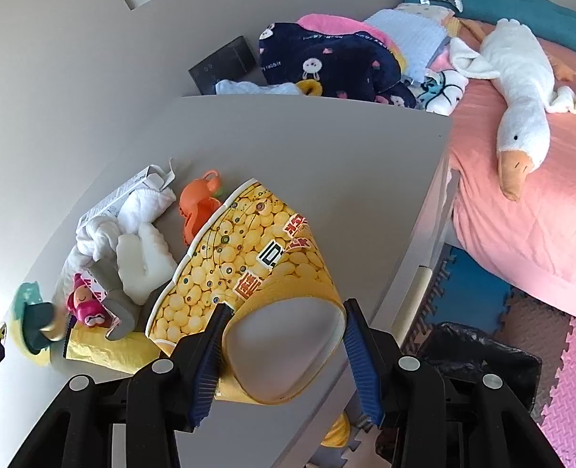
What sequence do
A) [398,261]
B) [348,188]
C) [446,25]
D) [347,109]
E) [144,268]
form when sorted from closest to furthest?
1. [398,261]
2. [144,268]
3. [348,188]
4. [347,109]
5. [446,25]

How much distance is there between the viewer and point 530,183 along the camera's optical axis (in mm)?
486

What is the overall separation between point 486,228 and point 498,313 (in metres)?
0.339

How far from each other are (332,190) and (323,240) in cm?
5.1

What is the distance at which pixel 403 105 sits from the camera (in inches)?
19.61

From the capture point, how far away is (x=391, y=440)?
20.12 inches

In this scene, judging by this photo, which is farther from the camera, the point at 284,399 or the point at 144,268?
the point at 144,268

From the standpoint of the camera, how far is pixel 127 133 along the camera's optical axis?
0.453m

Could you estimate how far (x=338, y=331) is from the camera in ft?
0.346

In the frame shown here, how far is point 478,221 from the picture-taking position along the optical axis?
0.642m

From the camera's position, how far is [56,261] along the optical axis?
0.334m

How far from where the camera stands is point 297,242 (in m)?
0.128

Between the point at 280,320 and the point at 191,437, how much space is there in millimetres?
147

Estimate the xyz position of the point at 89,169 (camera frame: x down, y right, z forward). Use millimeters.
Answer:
(-113, -348, 416)

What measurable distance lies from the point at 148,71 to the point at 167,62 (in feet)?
0.143

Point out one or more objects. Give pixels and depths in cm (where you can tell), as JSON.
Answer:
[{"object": "pink bed", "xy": [571, 226]}, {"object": "black-lined trash bin", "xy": [481, 359], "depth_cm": 61.0}, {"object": "yellow corn-print paper cup", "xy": [258, 259], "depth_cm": 13.2}]

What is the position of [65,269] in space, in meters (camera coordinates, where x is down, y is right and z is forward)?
(0.041, -0.263, 0.270)

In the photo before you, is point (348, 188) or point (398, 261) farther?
point (348, 188)
